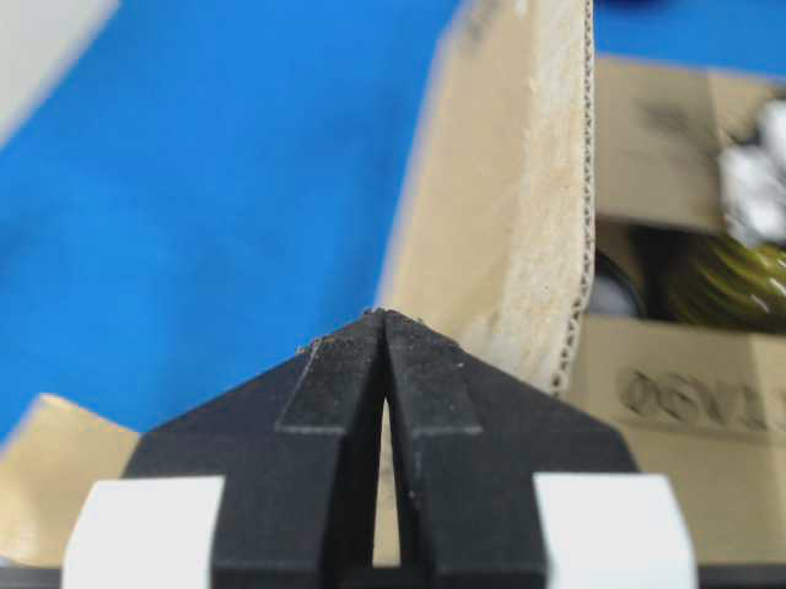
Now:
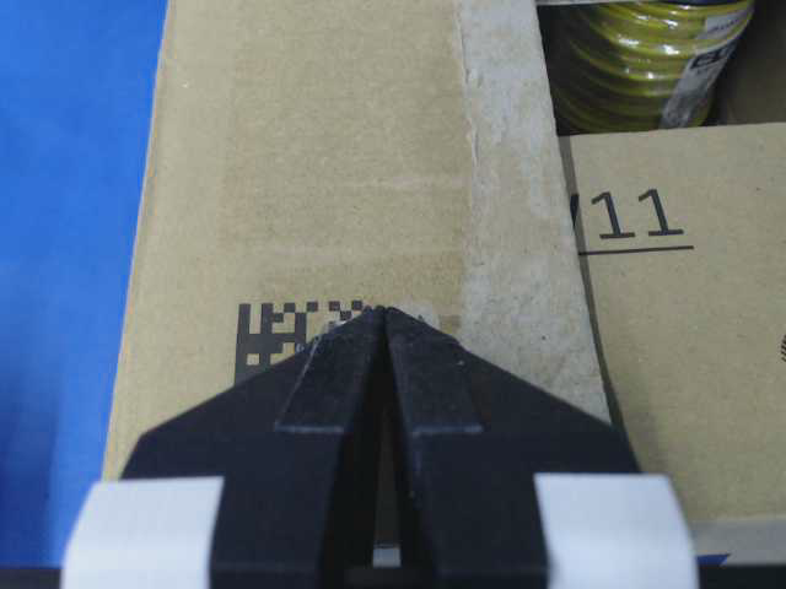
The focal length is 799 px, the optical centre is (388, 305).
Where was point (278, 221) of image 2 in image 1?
hidden
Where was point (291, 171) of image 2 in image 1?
hidden
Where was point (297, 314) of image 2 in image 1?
hidden
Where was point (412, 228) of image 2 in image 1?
hidden
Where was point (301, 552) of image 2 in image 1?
on the gripper
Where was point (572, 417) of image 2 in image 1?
on the gripper
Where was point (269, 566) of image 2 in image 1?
on the gripper
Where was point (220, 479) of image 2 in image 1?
on the gripper
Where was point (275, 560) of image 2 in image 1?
on the gripper
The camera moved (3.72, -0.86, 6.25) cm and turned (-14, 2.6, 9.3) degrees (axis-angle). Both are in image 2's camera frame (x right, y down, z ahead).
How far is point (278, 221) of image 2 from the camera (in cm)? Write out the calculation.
Match in image 1: hidden, so can't triangulate
Depth by eye ~ 16.8 cm
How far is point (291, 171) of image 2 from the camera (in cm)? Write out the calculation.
Match in image 1: hidden, so can't triangulate
Depth by eye ~ 17.3 cm
